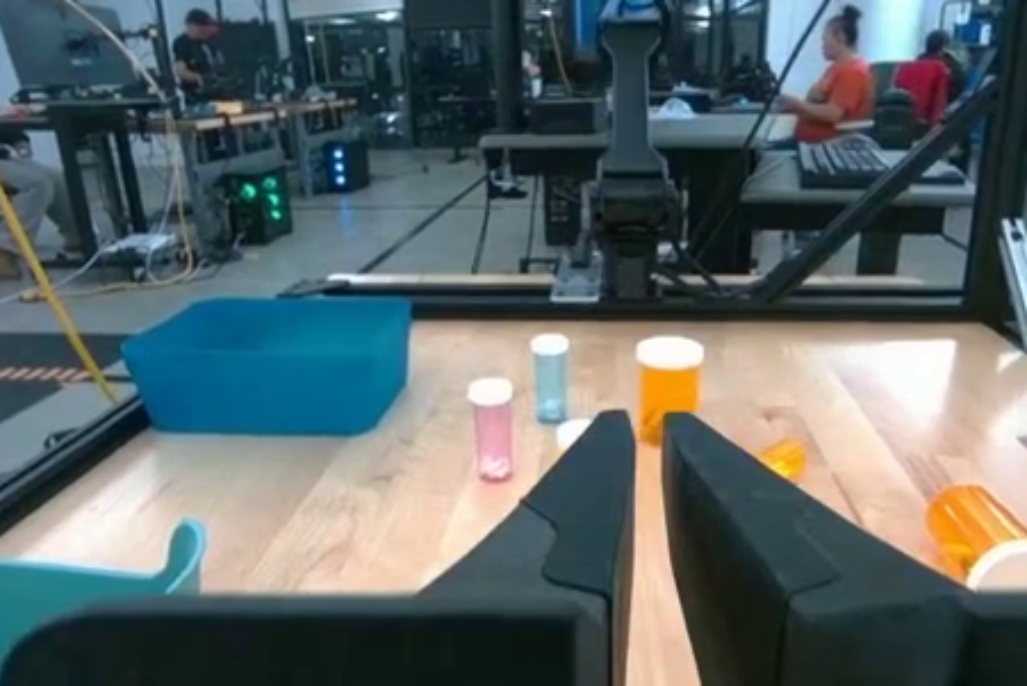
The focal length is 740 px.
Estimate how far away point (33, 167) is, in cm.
379.9
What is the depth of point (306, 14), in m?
5.092
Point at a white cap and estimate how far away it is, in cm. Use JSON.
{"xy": [670, 354], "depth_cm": 49.7}
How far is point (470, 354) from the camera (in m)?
0.677
